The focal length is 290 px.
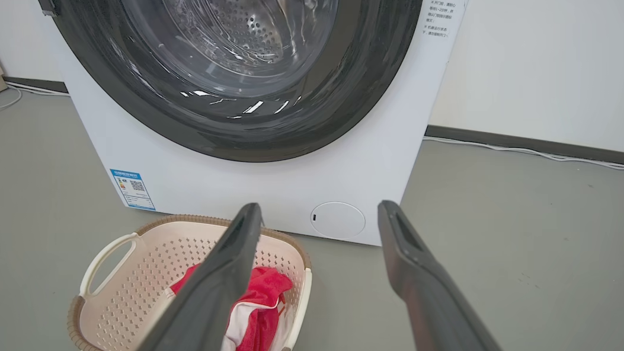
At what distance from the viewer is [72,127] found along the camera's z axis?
0.94 m

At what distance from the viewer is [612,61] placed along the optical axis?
0.71m

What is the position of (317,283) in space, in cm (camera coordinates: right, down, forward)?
(1.2, 20.4, 55.6)

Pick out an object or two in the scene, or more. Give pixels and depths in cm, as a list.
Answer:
- basket [137,292]: 47.1 cm

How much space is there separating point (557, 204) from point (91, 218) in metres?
1.14

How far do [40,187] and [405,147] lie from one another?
35.57 inches

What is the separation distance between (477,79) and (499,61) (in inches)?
2.71

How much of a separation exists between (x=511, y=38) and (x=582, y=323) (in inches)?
25.93

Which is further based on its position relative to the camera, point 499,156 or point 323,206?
point 499,156

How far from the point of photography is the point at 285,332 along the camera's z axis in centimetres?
42.6

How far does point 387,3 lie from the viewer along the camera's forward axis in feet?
0.99

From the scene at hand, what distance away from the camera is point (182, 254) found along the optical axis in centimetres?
51.5

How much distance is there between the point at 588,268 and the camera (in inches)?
23.33

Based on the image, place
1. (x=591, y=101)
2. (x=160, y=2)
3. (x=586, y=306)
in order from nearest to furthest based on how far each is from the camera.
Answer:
(x=160, y=2) < (x=586, y=306) < (x=591, y=101)

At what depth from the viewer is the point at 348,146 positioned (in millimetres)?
462

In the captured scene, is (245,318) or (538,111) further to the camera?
(538,111)

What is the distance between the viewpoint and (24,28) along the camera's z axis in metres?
0.97

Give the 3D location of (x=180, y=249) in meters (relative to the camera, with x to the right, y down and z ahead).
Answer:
(-0.228, 0.129, 0.510)
